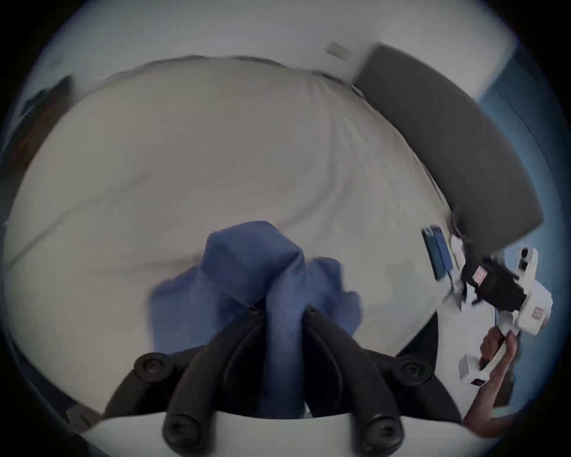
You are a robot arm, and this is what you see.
the spot at <414, 316> range from camera: 26.8cm.
foreground pick, the spot at <355, 163> vs the spot at <177, 318>: The spot at <177, 318>.
distance the spot at <414, 316> to the spot at <216, 170>: 49.5cm.
measured distance the spot at <355, 163> to the spot at <177, 318>: 48.5cm.
